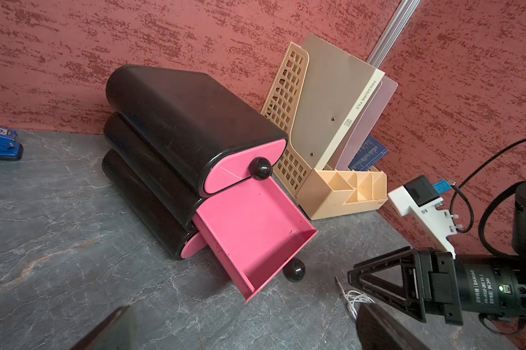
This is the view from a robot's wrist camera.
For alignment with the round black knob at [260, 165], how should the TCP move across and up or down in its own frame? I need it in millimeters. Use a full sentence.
In the gripper frame, pointing the fingers straight at the round black knob at [260, 165] calls for a shift of 17 millimeters to the right and 30 millimeters down.
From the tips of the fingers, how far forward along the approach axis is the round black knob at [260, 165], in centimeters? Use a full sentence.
To be level with the round black knob at [260, 165], the gripper must still advance 21.9 centimeters.
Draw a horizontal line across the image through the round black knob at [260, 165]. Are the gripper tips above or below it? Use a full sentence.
In the image, the gripper tips are below the round black knob at [260, 165].
